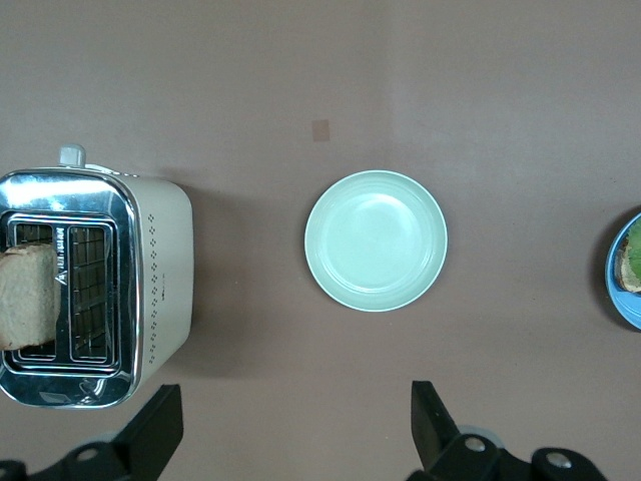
(1) Which way should the wrist camera pan, left or right, to push the toaster out of the image soonest?
Solution: right
(2) If the frame stays fixed, which way must the picture move to put the toaster in the centre, right or left?
Solution: right
